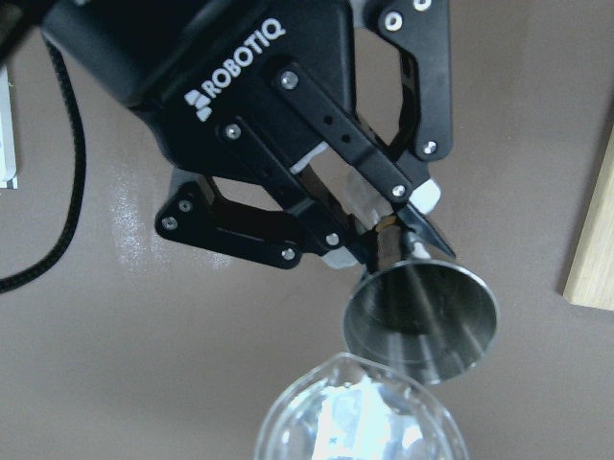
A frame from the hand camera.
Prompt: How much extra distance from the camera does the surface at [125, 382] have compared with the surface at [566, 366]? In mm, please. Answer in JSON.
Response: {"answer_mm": 71}

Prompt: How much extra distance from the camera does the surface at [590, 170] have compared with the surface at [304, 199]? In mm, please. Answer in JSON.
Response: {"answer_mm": 214}

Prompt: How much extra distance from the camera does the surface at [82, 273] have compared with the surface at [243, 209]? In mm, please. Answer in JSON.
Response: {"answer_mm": 283}

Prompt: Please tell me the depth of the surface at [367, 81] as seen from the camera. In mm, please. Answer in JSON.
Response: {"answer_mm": 390}

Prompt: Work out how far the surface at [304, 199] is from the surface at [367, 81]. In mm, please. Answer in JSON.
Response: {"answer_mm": 255}

